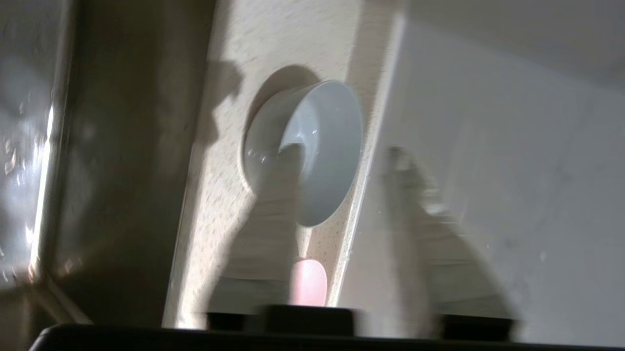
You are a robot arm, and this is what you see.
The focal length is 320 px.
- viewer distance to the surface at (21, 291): 33 centimeters
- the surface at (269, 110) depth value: 25 centimeters
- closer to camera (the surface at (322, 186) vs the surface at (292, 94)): the surface at (292, 94)
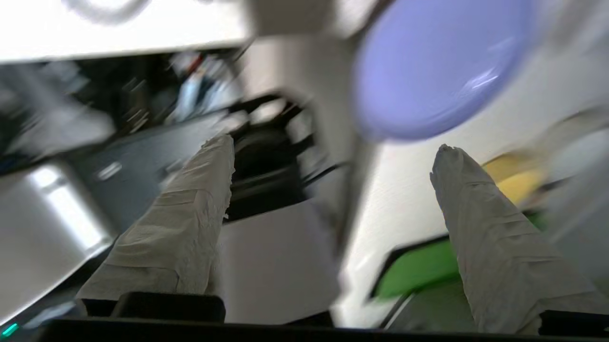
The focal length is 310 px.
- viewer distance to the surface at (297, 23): 27 centimeters
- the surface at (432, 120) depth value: 37 centimeters
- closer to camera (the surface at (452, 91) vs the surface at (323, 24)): the surface at (323, 24)
